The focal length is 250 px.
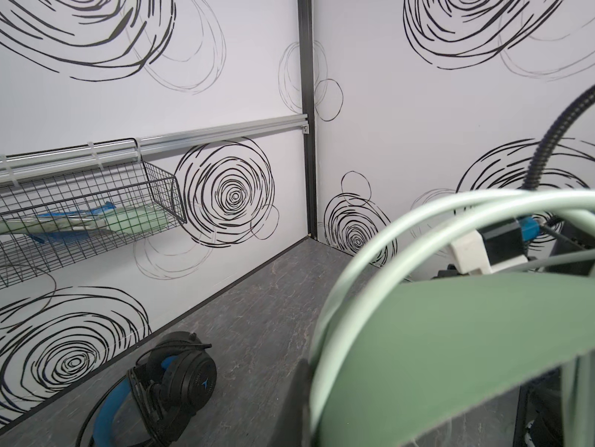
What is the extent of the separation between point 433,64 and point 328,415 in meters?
0.710

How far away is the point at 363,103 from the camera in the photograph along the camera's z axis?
72.2cm

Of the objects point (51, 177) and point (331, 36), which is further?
point (331, 36)

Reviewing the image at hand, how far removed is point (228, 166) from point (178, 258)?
0.271m

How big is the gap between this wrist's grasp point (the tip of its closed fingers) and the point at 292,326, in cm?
57.3

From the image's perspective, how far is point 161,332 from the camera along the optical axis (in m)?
0.700

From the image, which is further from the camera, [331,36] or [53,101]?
[331,36]

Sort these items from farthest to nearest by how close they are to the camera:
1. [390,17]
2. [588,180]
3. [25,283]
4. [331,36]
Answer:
[331,36] > [390,17] > [25,283] > [588,180]

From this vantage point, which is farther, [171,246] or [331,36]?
[331,36]

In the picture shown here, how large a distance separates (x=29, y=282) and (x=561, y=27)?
1067 mm

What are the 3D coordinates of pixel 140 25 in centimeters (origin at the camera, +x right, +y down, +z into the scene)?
(-30.0, -35.6, 51.3)

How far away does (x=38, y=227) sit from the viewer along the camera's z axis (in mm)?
354

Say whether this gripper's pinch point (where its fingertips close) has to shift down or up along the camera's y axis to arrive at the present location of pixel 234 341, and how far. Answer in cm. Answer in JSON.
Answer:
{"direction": "down", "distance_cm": 21.4}

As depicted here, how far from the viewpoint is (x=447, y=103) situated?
56.9 cm

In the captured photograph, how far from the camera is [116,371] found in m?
0.579

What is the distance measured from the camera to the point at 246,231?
2.723 ft

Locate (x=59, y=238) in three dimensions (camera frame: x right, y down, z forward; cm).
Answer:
(-37.9, 2.3, 43.3)

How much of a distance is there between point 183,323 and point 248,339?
19.2 cm

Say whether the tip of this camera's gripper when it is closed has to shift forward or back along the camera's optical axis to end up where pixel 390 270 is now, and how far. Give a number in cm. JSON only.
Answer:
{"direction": "back", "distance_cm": 2.5}

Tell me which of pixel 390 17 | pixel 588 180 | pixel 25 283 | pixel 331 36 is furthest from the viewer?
pixel 331 36

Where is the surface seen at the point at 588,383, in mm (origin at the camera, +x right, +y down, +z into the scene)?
(123, 63, 94)

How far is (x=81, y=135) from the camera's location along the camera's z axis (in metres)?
0.498

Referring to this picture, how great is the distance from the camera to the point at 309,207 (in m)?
1.005

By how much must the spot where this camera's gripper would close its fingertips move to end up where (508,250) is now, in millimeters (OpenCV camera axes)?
(145, -34, 74)

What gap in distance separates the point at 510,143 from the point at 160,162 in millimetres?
784

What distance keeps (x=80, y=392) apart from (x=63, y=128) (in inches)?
19.12

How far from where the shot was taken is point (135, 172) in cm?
54.8
